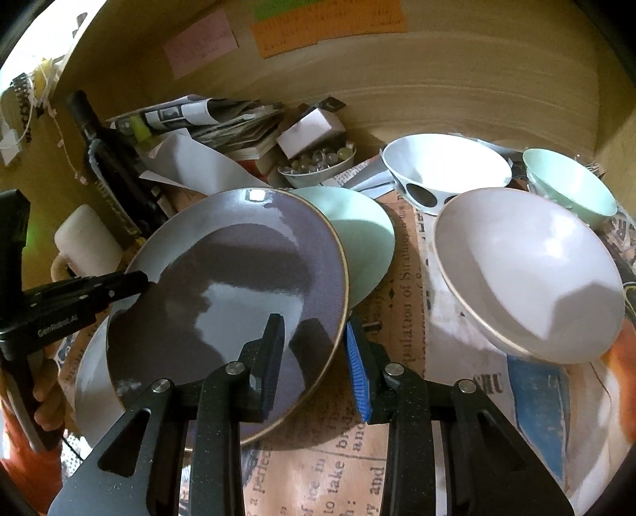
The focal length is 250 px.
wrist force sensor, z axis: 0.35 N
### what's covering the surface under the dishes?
printed newspaper sheets

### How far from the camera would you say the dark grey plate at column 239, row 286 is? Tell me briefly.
176 millimetres, roughly.

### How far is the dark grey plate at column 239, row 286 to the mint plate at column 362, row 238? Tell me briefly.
Somewhere around 117 millimetres.

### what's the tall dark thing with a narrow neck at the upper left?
It's a dark bottle.

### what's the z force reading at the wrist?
The wrist z force reads 0.35 N.

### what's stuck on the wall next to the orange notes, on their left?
a pink note

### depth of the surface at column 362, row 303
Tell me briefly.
The surface at column 362, row 303 sits about 181 millimetres away.

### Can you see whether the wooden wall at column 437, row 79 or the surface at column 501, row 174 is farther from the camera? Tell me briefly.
The wooden wall at column 437, row 79 is the farther one.

